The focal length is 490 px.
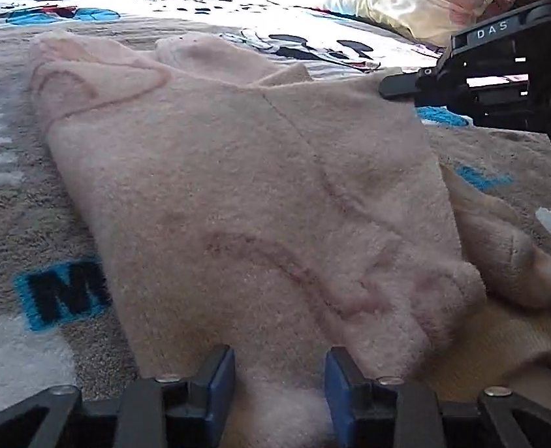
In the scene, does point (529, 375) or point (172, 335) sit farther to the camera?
point (529, 375)

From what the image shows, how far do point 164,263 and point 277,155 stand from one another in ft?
0.270

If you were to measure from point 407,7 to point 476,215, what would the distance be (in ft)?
2.460

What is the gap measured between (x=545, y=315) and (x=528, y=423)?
0.157 m

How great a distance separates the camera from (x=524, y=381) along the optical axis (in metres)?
0.187

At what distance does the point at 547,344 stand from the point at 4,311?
232 millimetres

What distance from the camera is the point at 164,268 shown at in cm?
16.7

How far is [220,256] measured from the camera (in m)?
0.175

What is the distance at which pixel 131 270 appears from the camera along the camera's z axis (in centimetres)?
16.4

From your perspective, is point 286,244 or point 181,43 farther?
point 181,43

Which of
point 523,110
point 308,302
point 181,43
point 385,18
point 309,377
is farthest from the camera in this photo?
point 385,18

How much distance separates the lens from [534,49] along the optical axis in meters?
0.229

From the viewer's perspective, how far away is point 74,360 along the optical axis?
0.501 feet

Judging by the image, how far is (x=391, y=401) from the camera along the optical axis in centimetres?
9.8

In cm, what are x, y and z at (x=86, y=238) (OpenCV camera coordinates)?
(-8.5, 0.6, 20.8)

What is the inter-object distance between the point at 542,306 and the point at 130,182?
0.199 meters

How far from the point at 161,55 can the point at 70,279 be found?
0.308 metres

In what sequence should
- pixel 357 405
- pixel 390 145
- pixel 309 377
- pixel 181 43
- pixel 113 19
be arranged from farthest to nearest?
1. pixel 113 19
2. pixel 181 43
3. pixel 390 145
4. pixel 309 377
5. pixel 357 405

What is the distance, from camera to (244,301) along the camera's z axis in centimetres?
16.6

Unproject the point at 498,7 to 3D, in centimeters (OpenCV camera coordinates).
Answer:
(50.4, -50.0, 95.0)

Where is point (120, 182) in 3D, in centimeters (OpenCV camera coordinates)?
(-6.4, -1.7, 19.3)

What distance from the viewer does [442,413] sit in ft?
0.284
